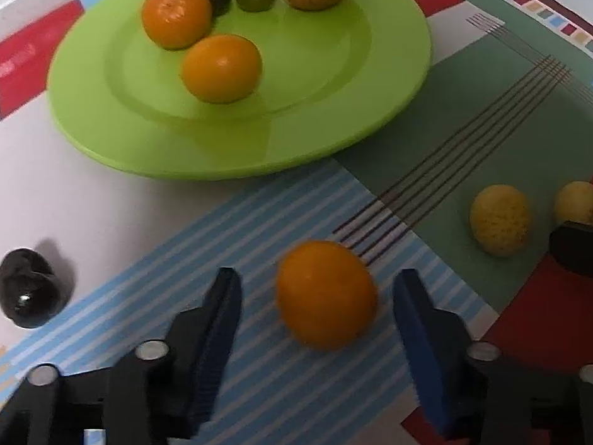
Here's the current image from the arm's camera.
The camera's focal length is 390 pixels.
**Question:** Tell me which of the green plate and the dark plum is more distant from the lens.
**Answer:** The farther one is the green plate.

**Question:** Tell me which of the loose orange and the yellow fruit is more distant from the lens.
**Answer:** The farther one is the yellow fruit.

**Question:** To pick up the loose orange, how wide is it across?
**Answer:** Around 0.030 m across.

**Question:** Compute the norm of the vector from the green plate seen at (335, 122) to the loose orange seen at (326, 292).
**Answer:** Just about 0.075 m.

